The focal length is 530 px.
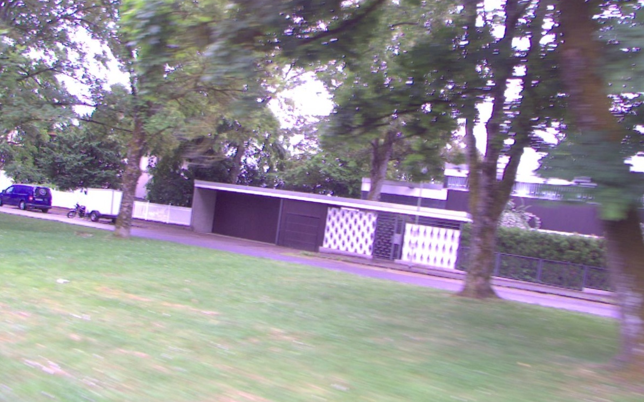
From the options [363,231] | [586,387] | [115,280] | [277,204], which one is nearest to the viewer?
[586,387]

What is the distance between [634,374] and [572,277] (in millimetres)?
20658

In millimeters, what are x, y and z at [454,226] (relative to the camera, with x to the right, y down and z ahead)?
(6972, 1312, 27655)

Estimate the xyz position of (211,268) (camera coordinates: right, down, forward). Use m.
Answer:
(-2.92, 1.75, 14.35)

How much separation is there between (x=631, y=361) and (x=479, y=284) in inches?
286

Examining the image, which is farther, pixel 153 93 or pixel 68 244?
pixel 68 244

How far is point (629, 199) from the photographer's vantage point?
5097 mm

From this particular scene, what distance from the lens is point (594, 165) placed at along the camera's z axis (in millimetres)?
5411

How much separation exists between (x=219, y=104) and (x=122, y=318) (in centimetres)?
298

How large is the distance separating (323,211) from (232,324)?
24.9 m

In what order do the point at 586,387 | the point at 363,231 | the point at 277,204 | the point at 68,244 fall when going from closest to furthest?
the point at 586,387, the point at 68,244, the point at 363,231, the point at 277,204

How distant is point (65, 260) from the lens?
12400 millimetres

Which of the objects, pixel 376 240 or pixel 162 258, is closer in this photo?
pixel 162 258

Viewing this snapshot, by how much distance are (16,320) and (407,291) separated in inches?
367

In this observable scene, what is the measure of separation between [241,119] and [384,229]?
30378mm

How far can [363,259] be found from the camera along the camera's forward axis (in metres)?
29.4

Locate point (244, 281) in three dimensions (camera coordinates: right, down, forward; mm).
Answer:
(-1780, 1797, 12371)

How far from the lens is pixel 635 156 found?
5478mm

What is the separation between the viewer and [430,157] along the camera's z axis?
41.4 feet

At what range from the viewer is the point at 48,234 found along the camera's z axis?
20.6 m

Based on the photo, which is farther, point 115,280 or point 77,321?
point 115,280

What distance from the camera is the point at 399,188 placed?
3604 centimetres

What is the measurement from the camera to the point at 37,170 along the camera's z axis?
181 feet
